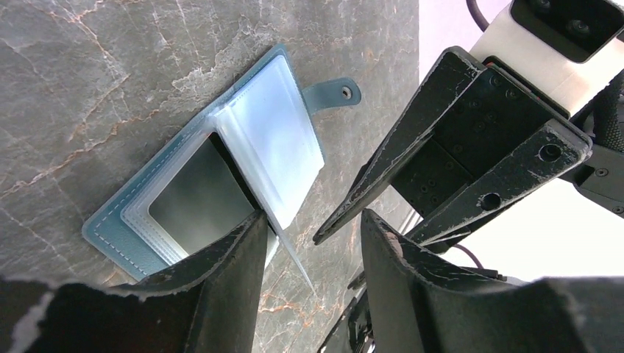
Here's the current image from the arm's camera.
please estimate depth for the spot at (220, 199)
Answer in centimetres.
Maybe 15.9 cm.
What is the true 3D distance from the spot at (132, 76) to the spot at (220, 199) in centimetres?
That's roughly 6.7 cm.
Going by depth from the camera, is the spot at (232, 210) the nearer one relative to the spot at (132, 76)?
No.
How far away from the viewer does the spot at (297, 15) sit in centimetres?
23.2 cm.
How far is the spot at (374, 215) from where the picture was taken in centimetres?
It's 13.1 cm away.
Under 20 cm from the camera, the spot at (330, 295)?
No.
